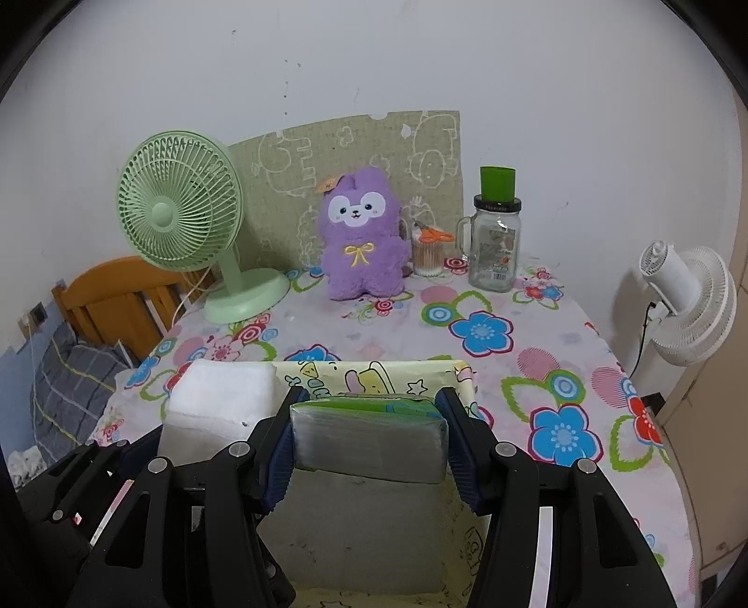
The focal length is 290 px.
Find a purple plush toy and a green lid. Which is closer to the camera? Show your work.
Purple plush toy: pixel (364, 256), depth ≈ 41.5 cm
Green lid: pixel (497, 180), depth ≈ 33.3 cm
Compare the depths: 33.3 < 41.5
Closer to the camera: green lid
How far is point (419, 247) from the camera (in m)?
0.457
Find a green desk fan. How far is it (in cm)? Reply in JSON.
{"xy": [180, 206], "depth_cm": 28.9}
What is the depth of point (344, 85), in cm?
37.1
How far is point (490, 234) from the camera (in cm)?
37.4
